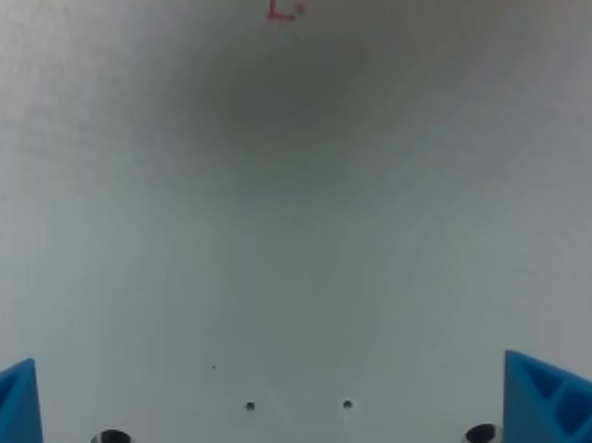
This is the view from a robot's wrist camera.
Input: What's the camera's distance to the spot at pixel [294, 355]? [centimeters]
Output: about 42.4 centimeters
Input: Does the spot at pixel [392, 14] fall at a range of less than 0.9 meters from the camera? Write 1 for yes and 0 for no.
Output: 1
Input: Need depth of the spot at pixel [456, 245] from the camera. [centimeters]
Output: about 40.8 centimeters
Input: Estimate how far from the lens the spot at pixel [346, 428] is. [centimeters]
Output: about 43.9 centimeters
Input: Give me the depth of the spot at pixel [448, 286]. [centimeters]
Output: about 41.5 centimeters
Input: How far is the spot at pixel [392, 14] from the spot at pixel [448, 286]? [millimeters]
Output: about 100 millimeters
